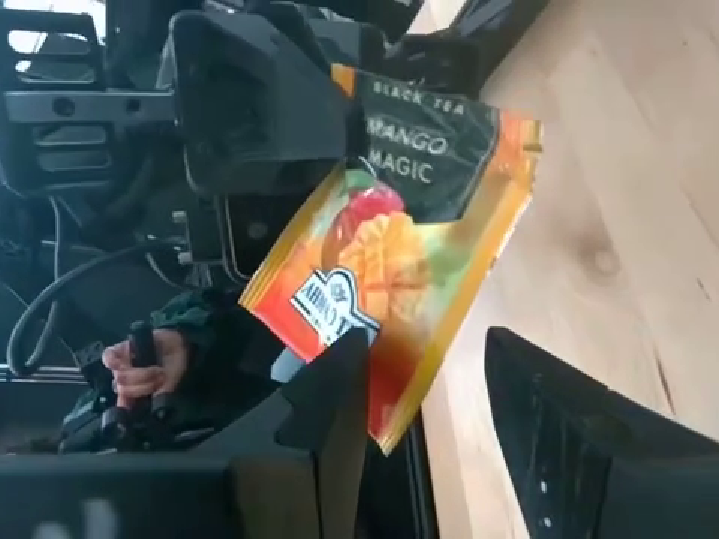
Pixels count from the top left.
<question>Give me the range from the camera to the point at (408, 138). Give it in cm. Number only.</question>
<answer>11.2</answer>
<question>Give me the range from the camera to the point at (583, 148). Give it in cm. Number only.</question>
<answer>30.8</answer>
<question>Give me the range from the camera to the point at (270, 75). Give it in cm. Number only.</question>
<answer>14.4</answer>
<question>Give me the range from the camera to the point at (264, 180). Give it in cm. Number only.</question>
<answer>18.0</answer>
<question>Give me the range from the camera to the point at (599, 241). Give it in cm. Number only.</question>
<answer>28.6</answer>
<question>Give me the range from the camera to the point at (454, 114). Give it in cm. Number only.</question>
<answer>10.5</answer>
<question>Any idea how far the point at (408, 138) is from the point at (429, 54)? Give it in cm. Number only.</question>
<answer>12.2</answer>
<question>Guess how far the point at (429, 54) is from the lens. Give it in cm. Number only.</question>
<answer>21.3</answer>
